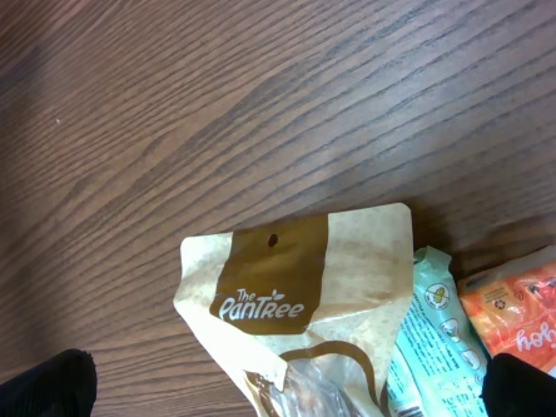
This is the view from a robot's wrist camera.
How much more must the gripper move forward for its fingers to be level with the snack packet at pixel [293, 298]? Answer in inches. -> 3.7 inches.
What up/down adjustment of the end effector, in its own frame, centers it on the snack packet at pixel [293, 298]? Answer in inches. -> Down by 1.8 inches.
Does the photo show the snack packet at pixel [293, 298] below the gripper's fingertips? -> No.
